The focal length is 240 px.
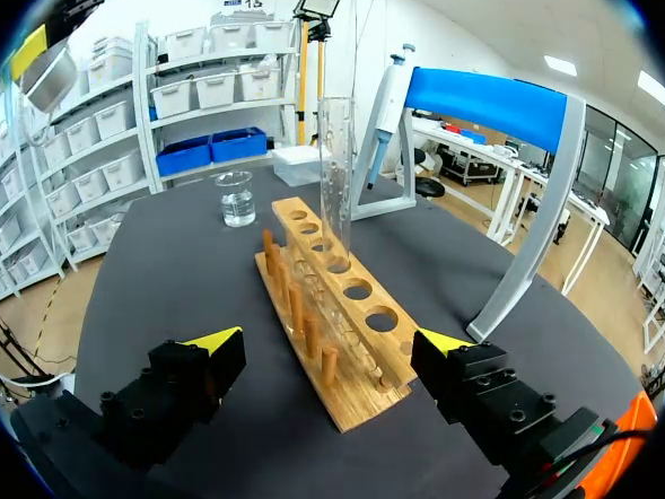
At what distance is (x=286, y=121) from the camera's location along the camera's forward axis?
6.540ft

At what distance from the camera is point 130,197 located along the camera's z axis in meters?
1.50

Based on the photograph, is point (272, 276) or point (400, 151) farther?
point (400, 151)

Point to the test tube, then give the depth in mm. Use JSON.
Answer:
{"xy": [337, 176], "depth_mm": 139}

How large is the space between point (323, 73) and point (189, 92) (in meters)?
1.16

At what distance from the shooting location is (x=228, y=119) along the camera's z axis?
5.972 ft

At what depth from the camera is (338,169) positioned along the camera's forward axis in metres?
0.14

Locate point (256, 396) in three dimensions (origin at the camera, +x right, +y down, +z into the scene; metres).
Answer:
(-0.067, 0.131, 0.174)

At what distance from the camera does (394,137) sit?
260.3 centimetres

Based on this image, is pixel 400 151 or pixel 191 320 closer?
pixel 191 320

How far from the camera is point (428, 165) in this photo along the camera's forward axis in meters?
2.56

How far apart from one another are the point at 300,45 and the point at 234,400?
1.91 meters

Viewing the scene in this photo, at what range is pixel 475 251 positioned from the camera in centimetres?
35.2

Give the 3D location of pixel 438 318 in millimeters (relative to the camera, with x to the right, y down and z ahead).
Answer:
(122, 80, 246)

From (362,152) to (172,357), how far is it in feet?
1.22

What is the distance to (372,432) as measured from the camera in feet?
0.49

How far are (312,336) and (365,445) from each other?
104 millimetres

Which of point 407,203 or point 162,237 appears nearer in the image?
point 162,237
